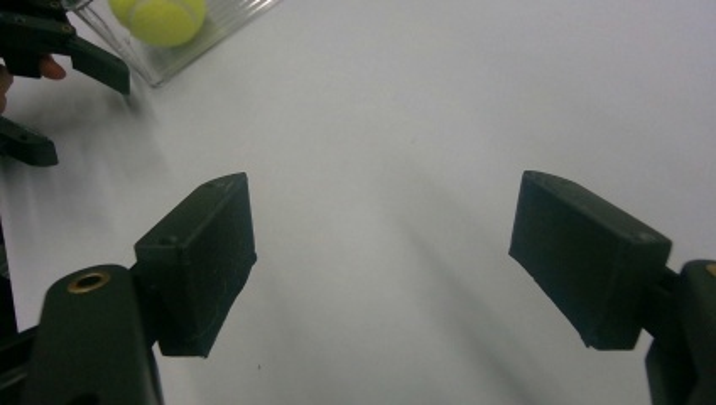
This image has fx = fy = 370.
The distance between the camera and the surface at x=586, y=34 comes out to 208 mm.
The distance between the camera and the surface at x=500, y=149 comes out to 190 mm.
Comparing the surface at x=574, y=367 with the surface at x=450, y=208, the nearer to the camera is the surface at x=574, y=367.
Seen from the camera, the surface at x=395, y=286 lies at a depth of 171 mm.
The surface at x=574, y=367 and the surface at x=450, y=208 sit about 83 mm from each other.
